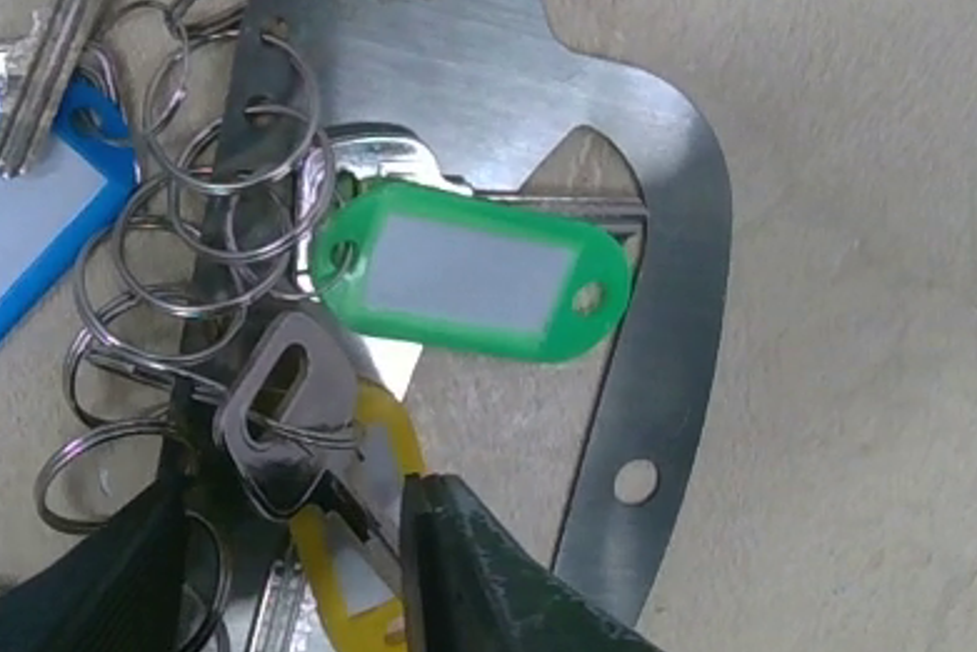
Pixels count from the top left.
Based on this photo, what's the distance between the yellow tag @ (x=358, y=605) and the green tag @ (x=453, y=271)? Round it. Approximately 5 cm.
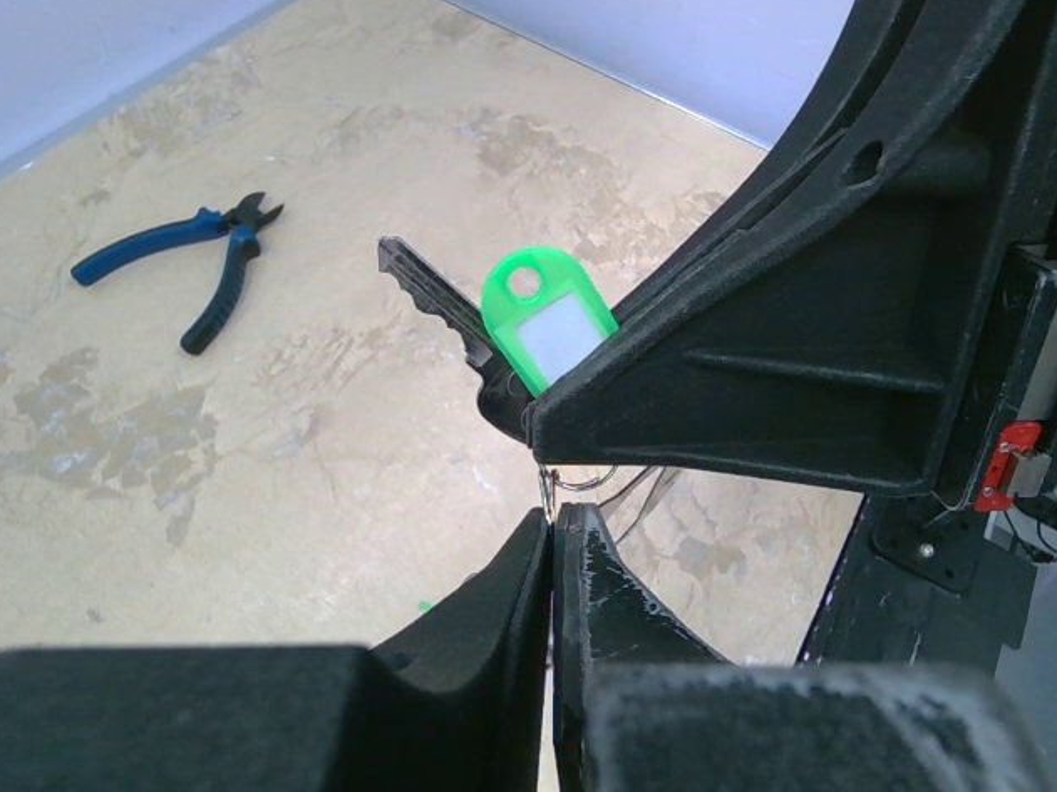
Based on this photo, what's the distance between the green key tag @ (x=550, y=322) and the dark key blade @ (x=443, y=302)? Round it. Approximately 2 cm.
